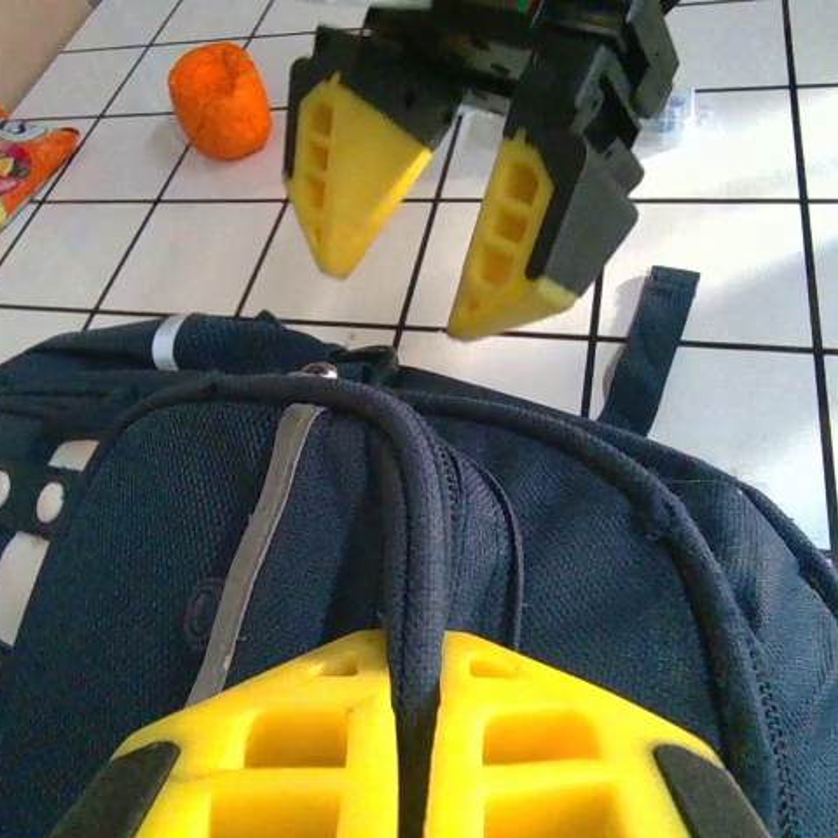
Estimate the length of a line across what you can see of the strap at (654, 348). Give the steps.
Real size ≈ 2.2 cm
Edge pixels: (627, 339), (673, 355)
Size in pixels = √((673 - 627)² + (355 - 339)²) = 49 px
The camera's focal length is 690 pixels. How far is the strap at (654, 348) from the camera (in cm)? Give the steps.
Depth = focal length × real size / size in pixels = 690 × 2.2 / 49 = 31.0 cm
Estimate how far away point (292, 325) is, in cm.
38.8
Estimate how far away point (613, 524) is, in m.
0.110
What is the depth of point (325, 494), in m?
0.113
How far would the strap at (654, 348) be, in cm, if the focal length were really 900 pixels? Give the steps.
Depth = focal length × real size / size in pixels = 900 × 2.2 / 49 = 40.4 cm
